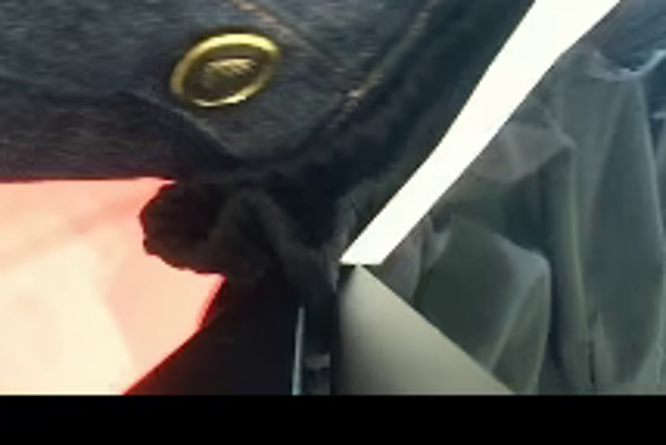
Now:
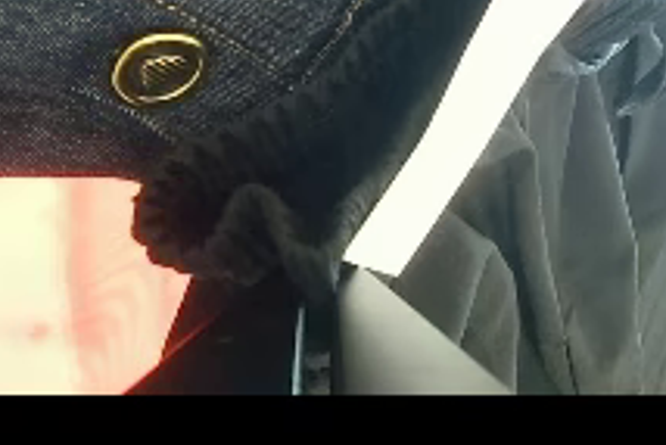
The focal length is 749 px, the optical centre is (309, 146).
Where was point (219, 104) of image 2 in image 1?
[280, 108]
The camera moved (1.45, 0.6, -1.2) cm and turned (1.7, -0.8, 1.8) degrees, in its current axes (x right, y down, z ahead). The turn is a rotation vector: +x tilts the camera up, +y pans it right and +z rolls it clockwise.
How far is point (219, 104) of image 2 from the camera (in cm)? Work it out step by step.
Same point in image 1: (280, 108)
Lens distortion: small
Without the rotation = (280, 108) rotated by (-1.7, 0.8, -1.8) degrees = (290, 131)
Disparity in x = 290 - 219 = 71 px
Pixels from centre = 290 - 309 = -19 px
Depth = (focal length * move right - pixels from centre * move ahead) / disparity = (749 * 1.45 - (-19) * (-1.2)) / 71 = (1086.05 - 22.8) / 71 = 1063.25 / 71 = 15.0 cm
